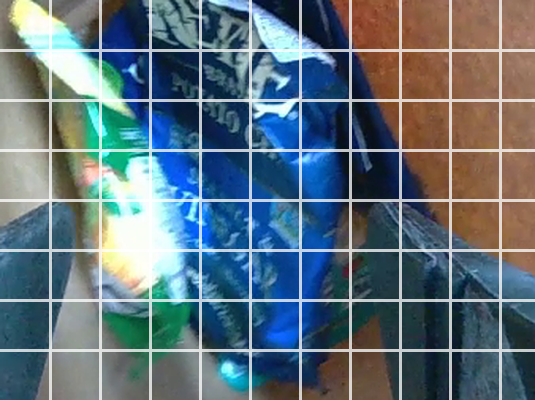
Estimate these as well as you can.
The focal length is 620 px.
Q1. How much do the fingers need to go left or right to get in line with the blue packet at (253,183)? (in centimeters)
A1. right: 0.9 centimetres

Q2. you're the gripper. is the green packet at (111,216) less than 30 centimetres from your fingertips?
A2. yes

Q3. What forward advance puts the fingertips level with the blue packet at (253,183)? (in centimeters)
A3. 7.7 centimetres

